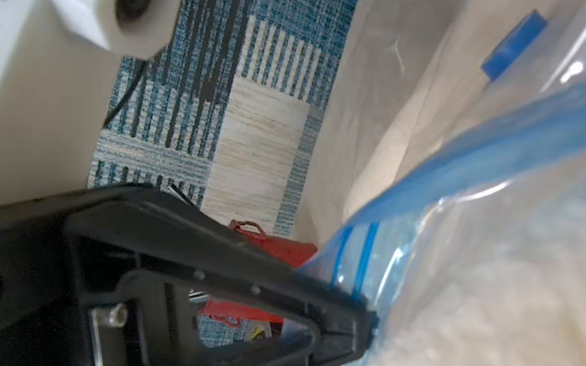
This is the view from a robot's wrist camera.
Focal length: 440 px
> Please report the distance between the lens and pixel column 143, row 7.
4.8 in
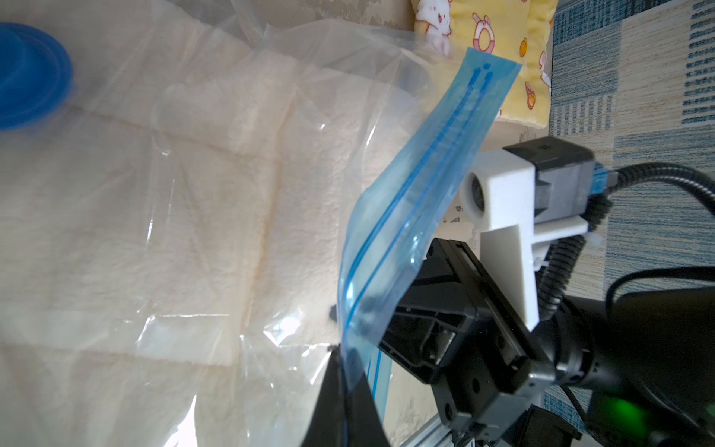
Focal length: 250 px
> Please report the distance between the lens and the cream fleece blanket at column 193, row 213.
7.6 in
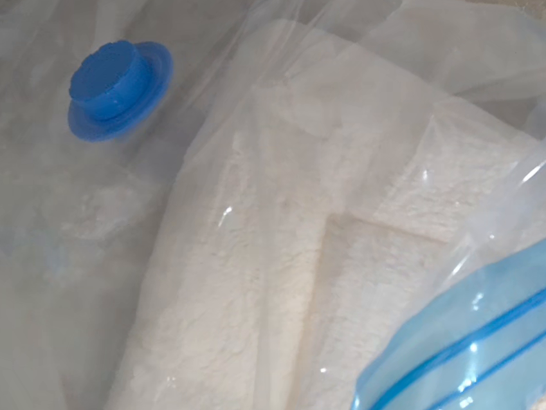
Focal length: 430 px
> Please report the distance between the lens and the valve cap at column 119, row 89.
8.9 in
